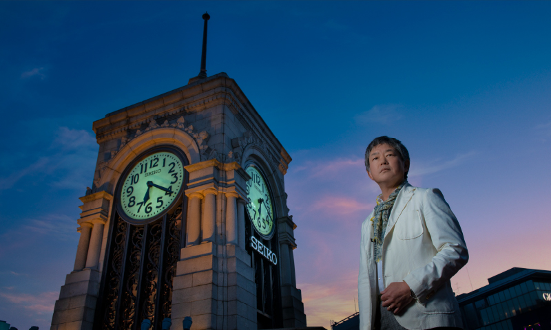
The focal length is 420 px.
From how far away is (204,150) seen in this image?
1517 centimetres

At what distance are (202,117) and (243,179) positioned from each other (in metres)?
3.18

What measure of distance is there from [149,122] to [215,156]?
434 cm

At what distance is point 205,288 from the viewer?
486 inches

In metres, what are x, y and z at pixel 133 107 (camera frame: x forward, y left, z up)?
(17.67, 6.01, 2.44)

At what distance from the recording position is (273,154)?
67.0 ft

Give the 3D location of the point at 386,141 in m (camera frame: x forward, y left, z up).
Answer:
(4.19, -1.12, 0.24)

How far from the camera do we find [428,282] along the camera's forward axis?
3.08 metres

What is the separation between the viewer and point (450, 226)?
10.9 feet

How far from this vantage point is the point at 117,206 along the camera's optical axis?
16.4 metres

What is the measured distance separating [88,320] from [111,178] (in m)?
5.54

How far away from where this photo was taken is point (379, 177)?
4.07 meters

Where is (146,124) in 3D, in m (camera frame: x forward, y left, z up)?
(17.53, 5.44, 1.73)

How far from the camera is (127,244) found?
1522cm

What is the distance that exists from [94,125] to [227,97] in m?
6.52

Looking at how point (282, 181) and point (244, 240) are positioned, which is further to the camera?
point (282, 181)

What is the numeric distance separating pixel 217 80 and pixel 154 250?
6.87m

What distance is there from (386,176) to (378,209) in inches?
13.0

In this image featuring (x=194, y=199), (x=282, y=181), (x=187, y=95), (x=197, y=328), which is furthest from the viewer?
(x=282, y=181)

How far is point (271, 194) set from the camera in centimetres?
1959

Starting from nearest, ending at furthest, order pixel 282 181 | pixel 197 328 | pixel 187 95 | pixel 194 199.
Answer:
pixel 197 328 < pixel 194 199 < pixel 187 95 < pixel 282 181

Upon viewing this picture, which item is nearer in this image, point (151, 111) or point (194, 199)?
point (194, 199)
